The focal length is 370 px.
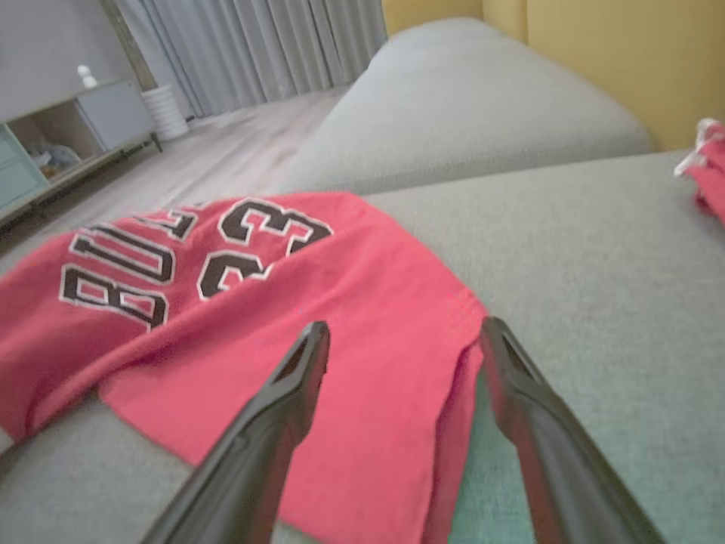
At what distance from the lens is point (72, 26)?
2626 mm

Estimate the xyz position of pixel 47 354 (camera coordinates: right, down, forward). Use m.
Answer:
(-0.173, 0.046, 0.214)

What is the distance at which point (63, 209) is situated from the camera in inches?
88.25

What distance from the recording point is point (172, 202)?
1.826 meters

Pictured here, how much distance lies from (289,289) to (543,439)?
0.598 ft

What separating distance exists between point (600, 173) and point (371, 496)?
0.978 ft

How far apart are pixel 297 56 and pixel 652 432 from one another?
12.476ft

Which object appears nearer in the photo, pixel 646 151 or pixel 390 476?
pixel 390 476

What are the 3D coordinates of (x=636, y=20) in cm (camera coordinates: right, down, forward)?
(41.0, -38.1, 53.7)

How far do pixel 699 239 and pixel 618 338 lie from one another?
0.101m

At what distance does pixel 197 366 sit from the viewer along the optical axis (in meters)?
0.211

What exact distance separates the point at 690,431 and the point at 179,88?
168.60 inches

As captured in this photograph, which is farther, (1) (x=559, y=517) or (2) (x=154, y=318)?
(2) (x=154, y=318)

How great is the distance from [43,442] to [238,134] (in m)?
2.792

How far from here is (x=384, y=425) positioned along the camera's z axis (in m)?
0.149

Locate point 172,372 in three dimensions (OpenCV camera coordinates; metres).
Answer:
(-0.104, 0.056, 0.212)

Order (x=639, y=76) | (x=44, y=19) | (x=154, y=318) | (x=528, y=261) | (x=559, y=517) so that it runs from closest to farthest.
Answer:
(x=559, y=517), (x=528, y=261), (x=154, y=318), (x=639, y=76), (x=44, y=19)

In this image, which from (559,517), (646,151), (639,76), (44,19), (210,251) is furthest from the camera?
(44,19)

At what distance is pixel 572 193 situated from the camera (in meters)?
0.276

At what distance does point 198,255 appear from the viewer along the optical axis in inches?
10.68

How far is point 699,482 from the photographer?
10.7cm

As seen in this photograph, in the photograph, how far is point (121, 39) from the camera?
2.850 m
